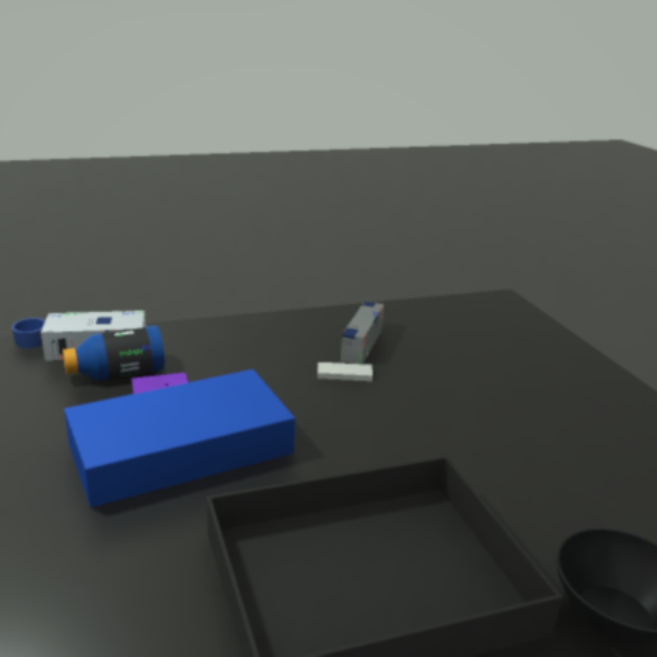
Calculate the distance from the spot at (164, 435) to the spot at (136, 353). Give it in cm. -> 18.6
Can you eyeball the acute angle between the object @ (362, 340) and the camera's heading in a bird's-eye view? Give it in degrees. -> 16
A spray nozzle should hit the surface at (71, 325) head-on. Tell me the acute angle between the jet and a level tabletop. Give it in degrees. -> 88
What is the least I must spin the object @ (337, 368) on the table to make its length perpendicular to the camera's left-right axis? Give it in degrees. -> 88
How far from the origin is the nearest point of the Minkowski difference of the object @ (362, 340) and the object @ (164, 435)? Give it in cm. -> 15.1
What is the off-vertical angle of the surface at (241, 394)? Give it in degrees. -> 90
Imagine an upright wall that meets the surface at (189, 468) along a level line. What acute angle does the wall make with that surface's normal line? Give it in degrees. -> 90
